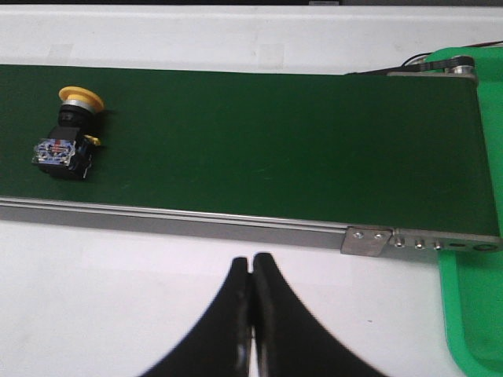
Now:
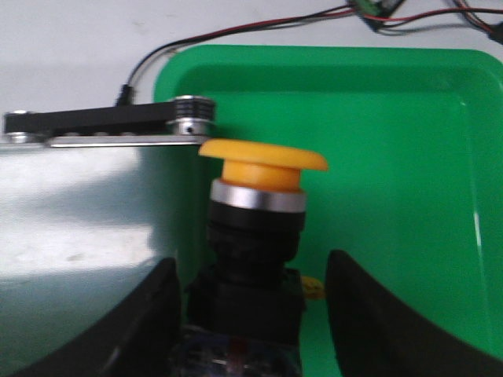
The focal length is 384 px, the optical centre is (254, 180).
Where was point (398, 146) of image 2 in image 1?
out of view
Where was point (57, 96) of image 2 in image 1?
hidden
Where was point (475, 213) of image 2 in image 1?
out of view
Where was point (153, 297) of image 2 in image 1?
on the gripper
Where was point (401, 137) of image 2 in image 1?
out of view
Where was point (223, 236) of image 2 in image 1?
moved
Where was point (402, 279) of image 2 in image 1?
out of view
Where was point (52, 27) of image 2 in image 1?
[348, 48]
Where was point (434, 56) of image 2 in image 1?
out of view
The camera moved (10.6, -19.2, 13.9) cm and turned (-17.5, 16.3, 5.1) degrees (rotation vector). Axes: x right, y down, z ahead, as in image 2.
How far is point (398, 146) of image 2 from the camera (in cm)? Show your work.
Same point in image 1: out of view, so can't triangulate
Depth by eye ≈ 29.2 cm
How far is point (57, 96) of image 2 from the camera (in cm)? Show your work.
Same point in image 1: hidden, so can't triangulate
Depth by eye ≈ 26.1 cm
